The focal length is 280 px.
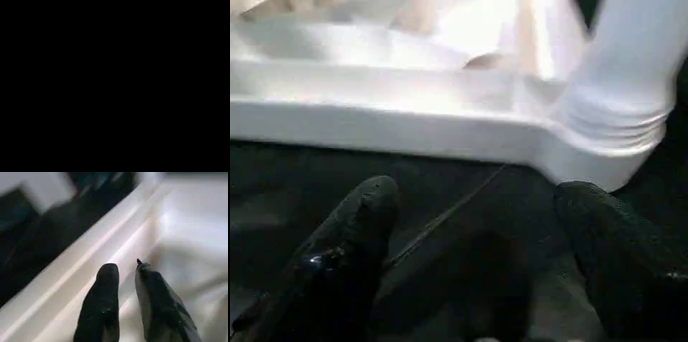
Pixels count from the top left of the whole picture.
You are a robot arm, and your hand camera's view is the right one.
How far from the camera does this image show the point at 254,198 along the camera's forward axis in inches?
6.71

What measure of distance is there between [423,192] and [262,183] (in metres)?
0.105

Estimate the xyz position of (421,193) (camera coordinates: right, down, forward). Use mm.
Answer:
(-22, 13, 165)

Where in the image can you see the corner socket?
(617,135)

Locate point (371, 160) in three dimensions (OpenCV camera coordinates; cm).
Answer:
(-5.4, -0.7, 17.1)

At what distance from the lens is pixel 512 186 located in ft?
0.544

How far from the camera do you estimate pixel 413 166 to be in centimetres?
17.5

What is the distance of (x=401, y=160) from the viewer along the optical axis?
17.6 centimetres

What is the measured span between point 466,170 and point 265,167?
0.132m

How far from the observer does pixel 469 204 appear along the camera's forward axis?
0.159 m

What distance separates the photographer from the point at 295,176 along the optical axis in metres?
0.177

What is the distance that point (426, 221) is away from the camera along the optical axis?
6.03 inches

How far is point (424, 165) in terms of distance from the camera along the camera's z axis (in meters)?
0.177

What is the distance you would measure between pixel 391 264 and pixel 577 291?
8.8 centimetres
